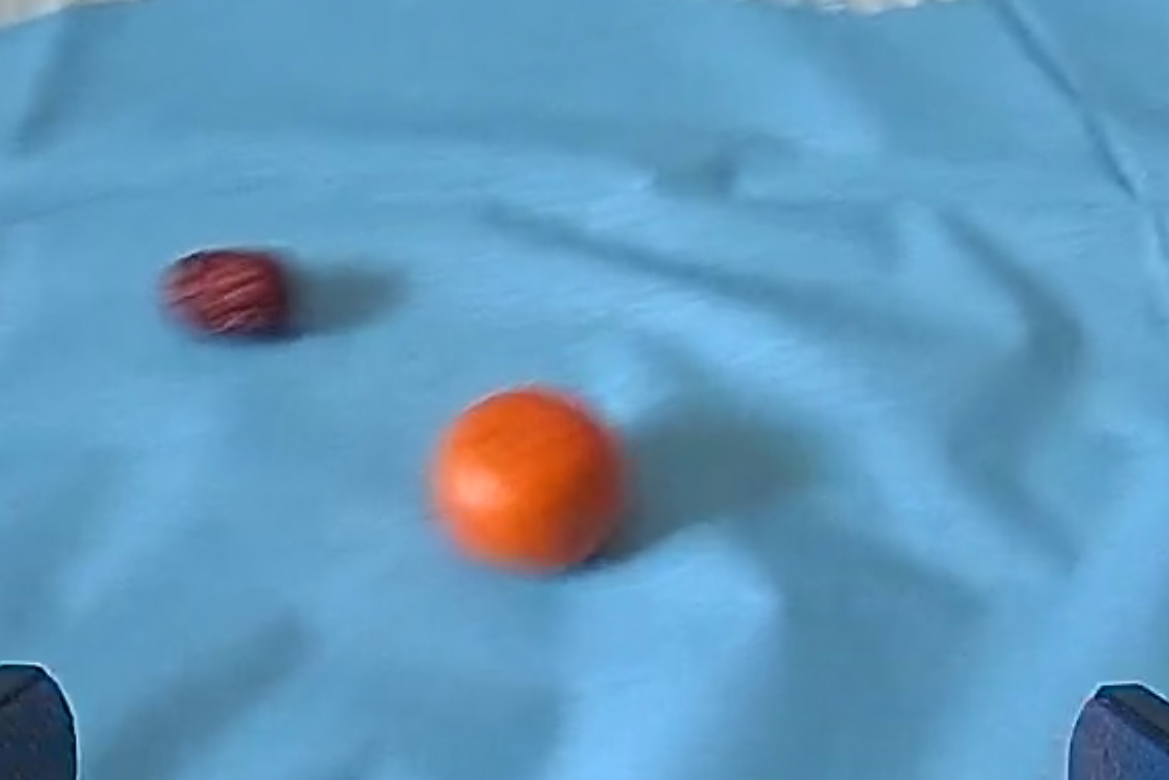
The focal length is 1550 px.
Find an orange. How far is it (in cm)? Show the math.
Position in the image: (523, 476)
Edge pixels: (436, 457), (625, 499)
Size in pixels = √((625 - 436)² + (499 - 457)²) = 194 px
Physical size ≈ 3.8 cm
Distance = focal length × physical size / size in pixels = 1550 × 3.8 / 194 = 30.4 cm
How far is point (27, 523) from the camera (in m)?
0.308
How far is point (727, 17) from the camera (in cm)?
48.6
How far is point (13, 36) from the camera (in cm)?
46.1
